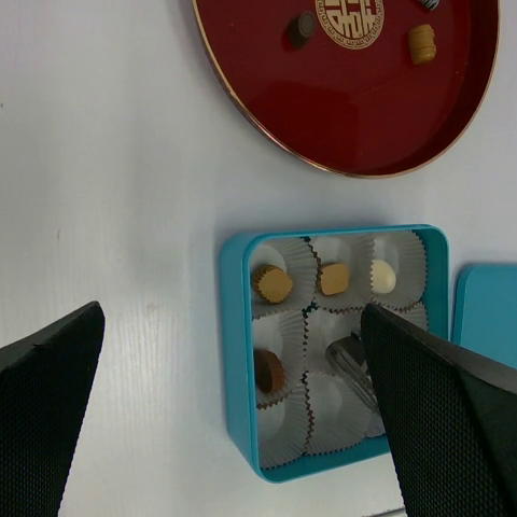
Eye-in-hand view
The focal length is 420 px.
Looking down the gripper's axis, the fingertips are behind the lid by 16.7 cm.
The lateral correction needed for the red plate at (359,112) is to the right.
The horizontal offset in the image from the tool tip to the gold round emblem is 10.4 cm right.
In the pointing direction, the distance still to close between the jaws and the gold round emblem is 31.0 cm.
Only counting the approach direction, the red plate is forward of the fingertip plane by 25.4 cm.
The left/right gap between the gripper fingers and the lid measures 30.7 cm right.
